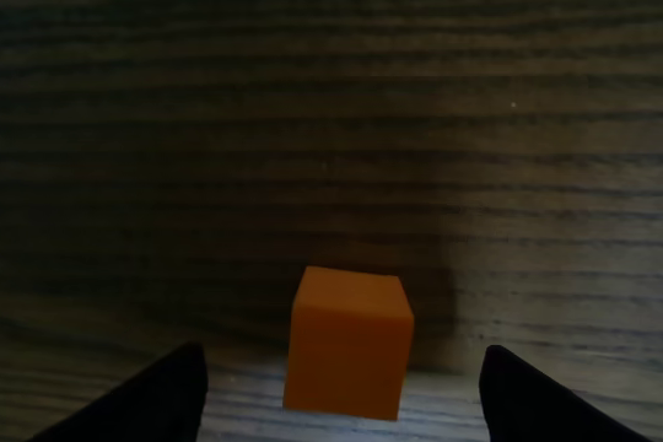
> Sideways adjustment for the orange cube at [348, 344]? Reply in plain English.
For the orange cube at [348, 344]: 0.2 centimeters to the right.
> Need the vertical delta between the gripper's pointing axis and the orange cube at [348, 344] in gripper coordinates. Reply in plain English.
Looks like 1.3 centimeters up.
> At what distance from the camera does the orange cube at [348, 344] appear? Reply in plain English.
Roughly 8.6 centimeters from the viewpoint.
